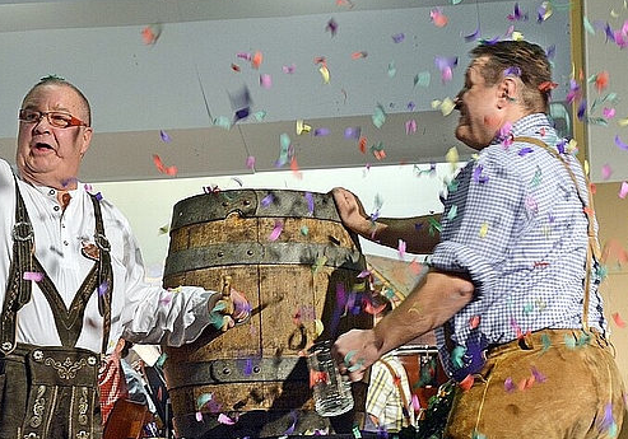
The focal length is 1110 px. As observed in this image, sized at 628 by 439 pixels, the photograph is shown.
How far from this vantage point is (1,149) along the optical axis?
6197mm

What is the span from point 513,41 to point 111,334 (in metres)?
1.11

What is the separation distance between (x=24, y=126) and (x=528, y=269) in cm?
118

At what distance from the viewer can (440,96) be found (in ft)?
19.8

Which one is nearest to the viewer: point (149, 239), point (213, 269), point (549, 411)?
point (549, 411)

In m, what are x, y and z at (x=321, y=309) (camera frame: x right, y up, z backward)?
(0.02, -0.22, -2.76)

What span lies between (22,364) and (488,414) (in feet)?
3.06

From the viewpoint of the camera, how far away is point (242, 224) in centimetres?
279

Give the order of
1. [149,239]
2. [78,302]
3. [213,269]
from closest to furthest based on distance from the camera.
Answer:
[78,302] → [213,269] → [149,239]

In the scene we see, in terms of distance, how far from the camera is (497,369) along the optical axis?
79.7 inches

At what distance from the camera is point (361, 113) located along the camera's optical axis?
589cm

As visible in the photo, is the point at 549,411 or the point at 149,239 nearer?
the point at 549,411

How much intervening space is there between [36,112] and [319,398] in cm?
92

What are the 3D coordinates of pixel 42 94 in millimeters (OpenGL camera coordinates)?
(-619, 285, -2535)

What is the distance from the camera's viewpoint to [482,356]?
2060 mm

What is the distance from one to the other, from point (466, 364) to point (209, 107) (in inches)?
163

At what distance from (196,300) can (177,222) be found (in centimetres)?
30

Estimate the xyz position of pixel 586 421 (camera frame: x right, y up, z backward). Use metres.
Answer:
(0.49, -0.37, -2.02)

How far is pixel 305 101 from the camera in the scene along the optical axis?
6.00 meters

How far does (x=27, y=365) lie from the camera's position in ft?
7.33

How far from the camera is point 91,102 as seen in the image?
6053 millimetres

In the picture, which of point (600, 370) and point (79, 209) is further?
point (79, 209)

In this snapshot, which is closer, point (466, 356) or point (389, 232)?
point (466, 356)
